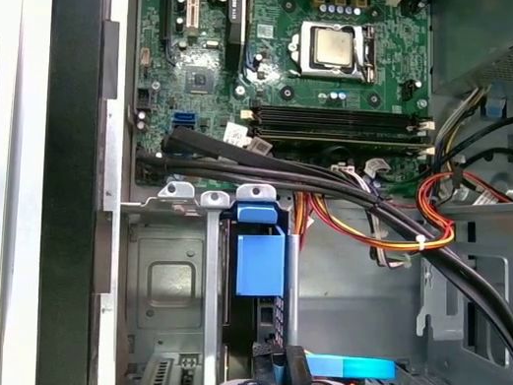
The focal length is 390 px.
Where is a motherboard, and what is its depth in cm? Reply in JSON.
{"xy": [290, 63], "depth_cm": 31.9}
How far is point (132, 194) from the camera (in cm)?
30.1
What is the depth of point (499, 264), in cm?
25.6
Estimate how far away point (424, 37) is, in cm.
33.9
